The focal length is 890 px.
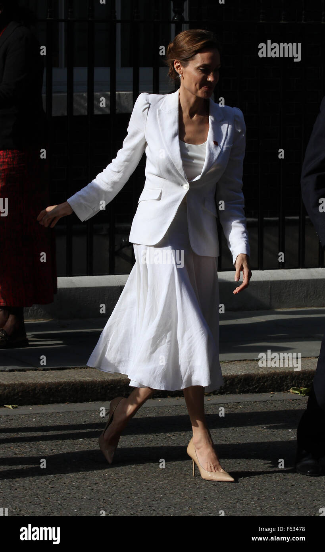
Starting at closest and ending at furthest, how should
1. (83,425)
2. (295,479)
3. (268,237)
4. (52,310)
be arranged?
(295,479) < (83,425) < (52,310) < (268,237)

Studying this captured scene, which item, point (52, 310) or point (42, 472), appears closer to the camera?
point (42, 472)

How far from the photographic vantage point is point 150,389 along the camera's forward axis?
402cm

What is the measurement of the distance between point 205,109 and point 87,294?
138 inches

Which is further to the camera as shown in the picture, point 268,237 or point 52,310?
point 268,237

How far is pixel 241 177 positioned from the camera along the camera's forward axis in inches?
163

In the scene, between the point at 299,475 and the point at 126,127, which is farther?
the point at 126,127

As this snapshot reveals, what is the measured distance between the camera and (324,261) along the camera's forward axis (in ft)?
28.2

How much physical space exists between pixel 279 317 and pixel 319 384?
363cm

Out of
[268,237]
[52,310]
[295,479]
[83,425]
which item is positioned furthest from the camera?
[268,237]

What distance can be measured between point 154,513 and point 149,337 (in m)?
0.77

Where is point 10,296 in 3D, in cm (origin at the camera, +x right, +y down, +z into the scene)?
(-104, 14, 612)

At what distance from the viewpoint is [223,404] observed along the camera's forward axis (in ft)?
17.6

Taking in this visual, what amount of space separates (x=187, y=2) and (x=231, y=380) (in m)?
6.29

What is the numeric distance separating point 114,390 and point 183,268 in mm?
1756

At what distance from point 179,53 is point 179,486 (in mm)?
1890

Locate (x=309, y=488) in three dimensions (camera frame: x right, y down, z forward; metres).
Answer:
(0.63, 0.91, 3.83)

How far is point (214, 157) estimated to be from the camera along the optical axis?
393 centimetres

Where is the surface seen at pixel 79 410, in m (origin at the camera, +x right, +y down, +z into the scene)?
(-0.48, 0.78, 5.19)

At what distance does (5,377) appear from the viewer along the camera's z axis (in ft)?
17.6

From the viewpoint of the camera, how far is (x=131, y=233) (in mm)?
4145

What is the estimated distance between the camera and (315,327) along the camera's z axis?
23.5 ft

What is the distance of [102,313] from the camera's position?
7316mm
